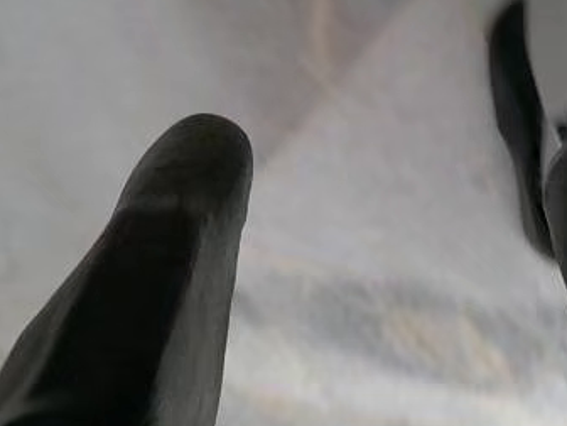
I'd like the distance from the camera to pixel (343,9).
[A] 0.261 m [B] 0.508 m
[B] 0.508 m
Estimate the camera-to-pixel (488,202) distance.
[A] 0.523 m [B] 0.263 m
[A] 0.523 m
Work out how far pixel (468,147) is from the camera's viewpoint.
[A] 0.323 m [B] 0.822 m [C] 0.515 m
[C] 0.515 m
